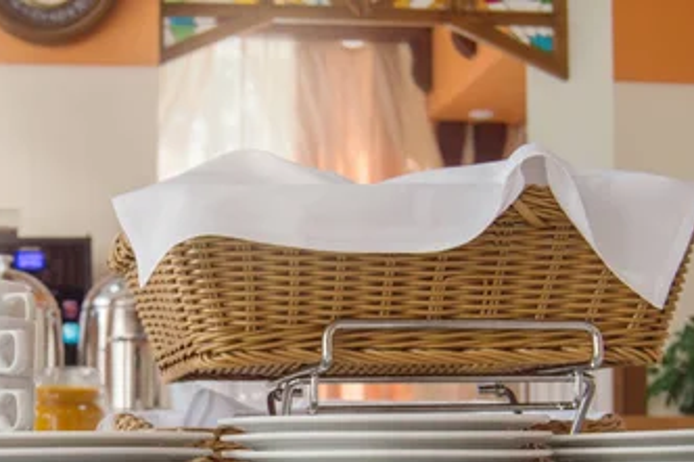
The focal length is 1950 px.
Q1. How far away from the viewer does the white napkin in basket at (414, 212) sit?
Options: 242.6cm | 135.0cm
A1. 135.0cm

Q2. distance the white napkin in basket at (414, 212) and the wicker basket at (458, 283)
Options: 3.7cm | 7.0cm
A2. 7.0cm

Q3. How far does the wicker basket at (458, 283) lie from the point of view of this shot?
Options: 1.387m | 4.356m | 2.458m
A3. 1.387m

